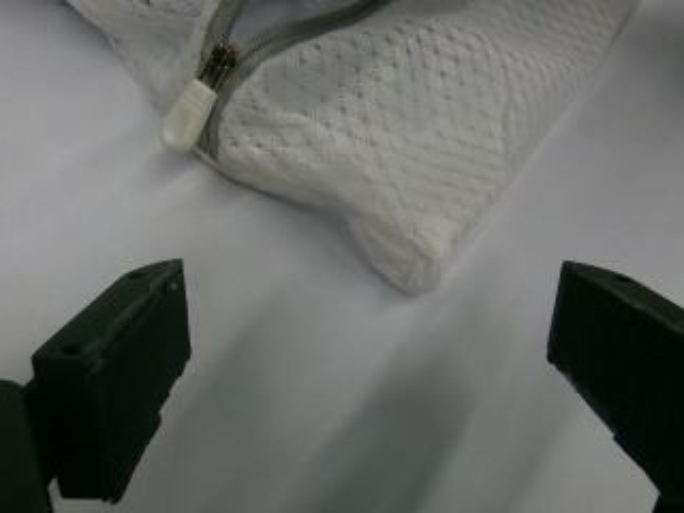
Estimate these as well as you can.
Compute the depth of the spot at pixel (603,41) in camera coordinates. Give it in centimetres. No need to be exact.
20 centimetres

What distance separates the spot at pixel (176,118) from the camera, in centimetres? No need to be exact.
13 centimetres

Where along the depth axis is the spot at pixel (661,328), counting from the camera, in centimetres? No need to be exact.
7 centimetres

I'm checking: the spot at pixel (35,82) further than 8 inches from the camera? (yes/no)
no

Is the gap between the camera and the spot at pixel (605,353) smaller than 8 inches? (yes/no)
yes

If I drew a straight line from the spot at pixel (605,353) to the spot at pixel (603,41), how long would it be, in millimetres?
177 millimetres

